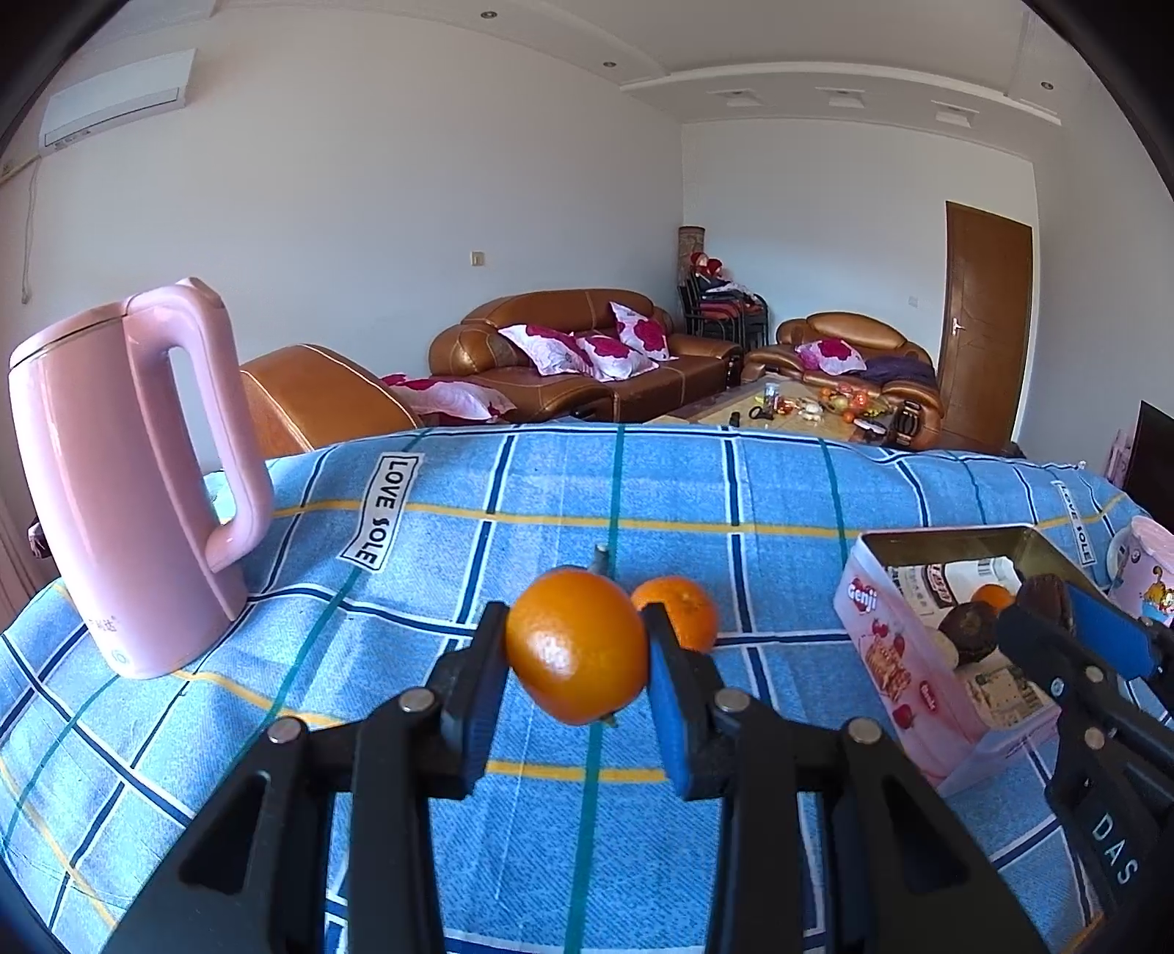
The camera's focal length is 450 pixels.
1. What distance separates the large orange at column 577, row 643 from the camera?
about 9.5 centimeters
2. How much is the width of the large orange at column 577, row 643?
about 3.2 centimeters
